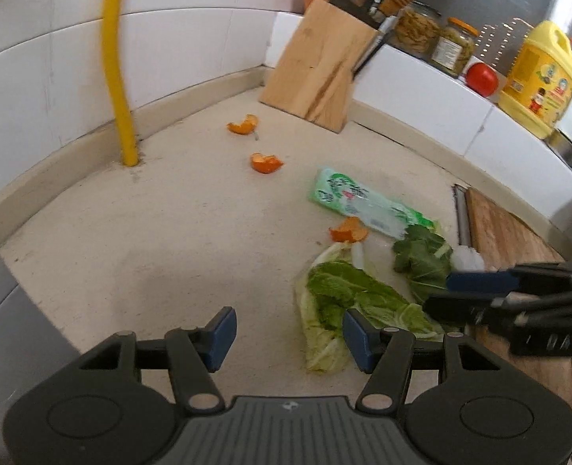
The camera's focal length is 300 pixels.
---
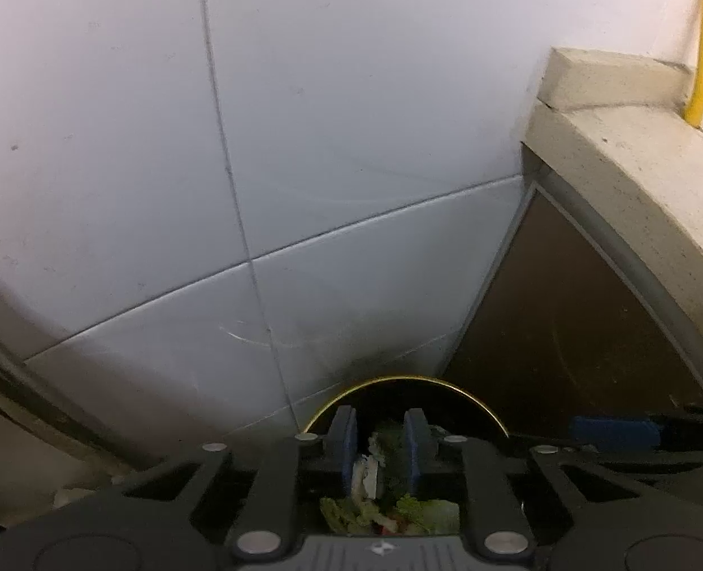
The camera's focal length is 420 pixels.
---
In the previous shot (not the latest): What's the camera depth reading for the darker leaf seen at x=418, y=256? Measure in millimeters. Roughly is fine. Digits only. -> 263
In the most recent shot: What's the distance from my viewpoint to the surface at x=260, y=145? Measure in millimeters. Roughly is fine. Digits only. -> 179
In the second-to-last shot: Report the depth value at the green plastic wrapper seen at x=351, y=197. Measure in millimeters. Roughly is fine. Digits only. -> 333
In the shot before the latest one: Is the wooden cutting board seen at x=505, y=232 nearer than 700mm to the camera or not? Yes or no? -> Yes.
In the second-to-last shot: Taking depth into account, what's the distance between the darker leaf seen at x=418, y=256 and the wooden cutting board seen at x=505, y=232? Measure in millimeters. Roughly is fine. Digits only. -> 241
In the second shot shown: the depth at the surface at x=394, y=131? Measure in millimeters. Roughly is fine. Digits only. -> 208
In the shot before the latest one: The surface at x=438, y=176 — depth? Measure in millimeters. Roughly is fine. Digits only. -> 473
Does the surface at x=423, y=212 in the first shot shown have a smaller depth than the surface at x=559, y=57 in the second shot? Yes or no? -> No.
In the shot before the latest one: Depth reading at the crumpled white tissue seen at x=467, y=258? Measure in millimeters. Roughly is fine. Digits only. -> 252
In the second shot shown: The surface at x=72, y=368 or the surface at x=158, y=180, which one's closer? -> surface at x=158, y=180
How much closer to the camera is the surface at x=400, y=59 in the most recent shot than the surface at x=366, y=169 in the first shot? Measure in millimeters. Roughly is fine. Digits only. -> 232
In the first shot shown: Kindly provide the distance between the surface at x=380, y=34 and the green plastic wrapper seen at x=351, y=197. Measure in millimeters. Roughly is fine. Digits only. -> 271
